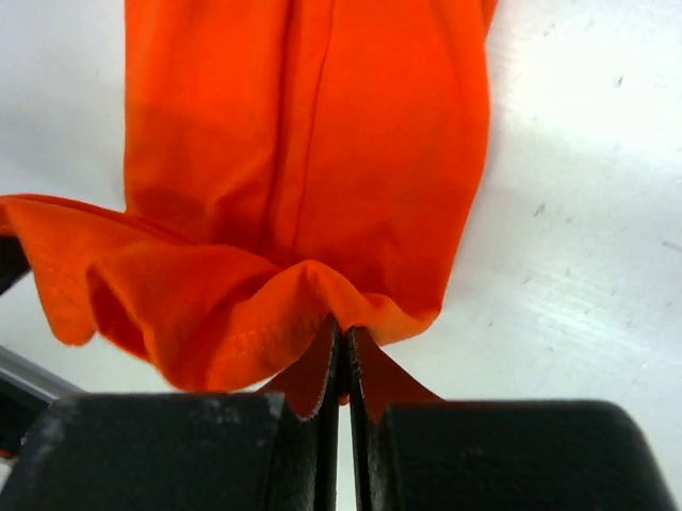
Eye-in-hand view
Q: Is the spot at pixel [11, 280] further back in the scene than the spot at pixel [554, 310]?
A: no
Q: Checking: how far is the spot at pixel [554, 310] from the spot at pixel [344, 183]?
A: 13.1cm
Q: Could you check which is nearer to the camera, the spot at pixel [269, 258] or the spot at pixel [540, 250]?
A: the spot at pixel [540, 250]
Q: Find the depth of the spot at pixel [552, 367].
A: 23.2cm
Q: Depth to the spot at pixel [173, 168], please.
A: 25.0cm
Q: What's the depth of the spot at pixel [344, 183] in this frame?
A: 22.3cm
